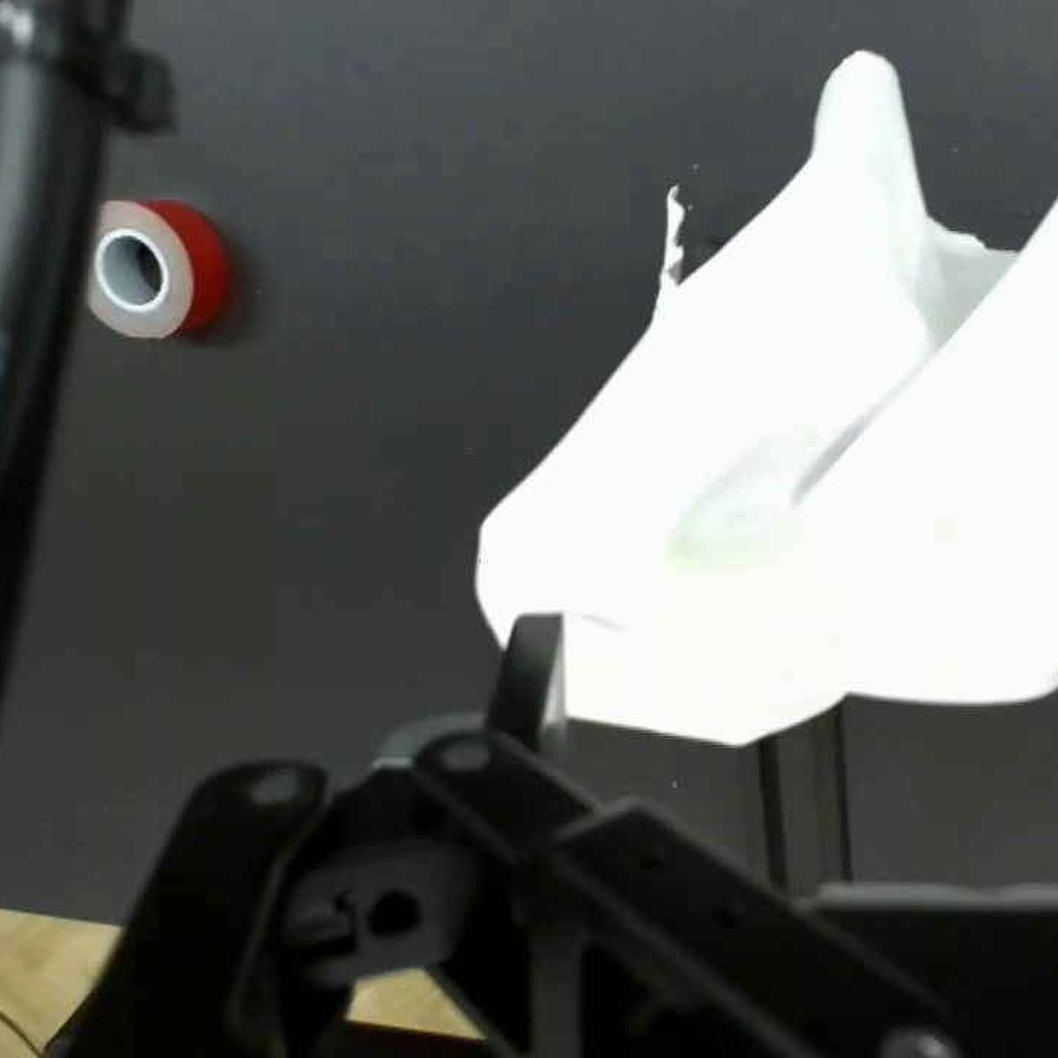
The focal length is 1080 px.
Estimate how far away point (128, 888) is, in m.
0.578
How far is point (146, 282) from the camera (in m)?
0.428
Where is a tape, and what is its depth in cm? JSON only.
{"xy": [159, 259], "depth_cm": 42.7}
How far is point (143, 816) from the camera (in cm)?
55.6
